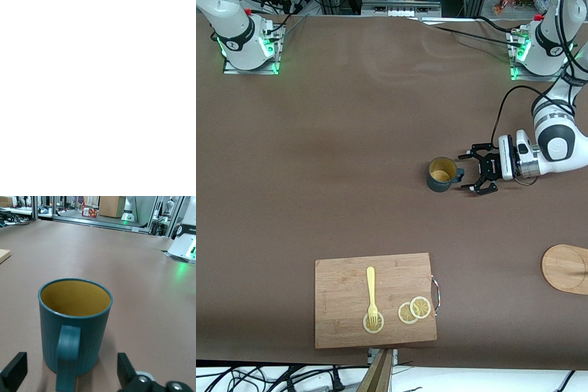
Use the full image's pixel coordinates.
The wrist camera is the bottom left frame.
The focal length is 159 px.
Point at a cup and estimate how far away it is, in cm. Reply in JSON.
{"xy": [89, 326], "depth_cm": 15.0}
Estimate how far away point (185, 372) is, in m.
0.214
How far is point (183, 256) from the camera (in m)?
0.724
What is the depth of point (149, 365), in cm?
21.7
